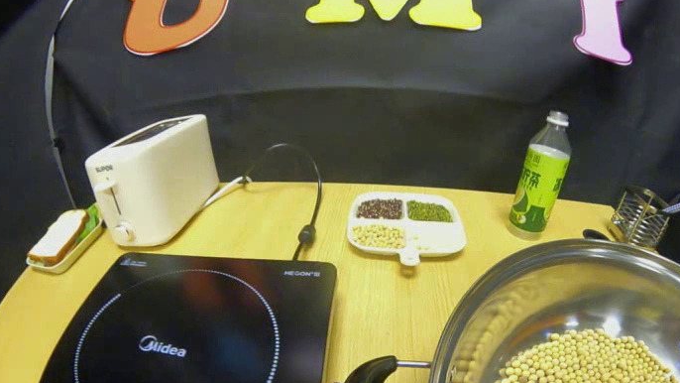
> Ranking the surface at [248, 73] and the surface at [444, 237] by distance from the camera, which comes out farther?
The surface at [248, 73].
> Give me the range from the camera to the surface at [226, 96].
601 mm.
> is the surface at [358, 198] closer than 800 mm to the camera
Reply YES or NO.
YES.
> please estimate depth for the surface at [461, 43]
523 mm.
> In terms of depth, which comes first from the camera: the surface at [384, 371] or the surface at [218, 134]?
The surface at [384, 371].
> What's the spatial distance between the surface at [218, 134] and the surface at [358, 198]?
358 mm.
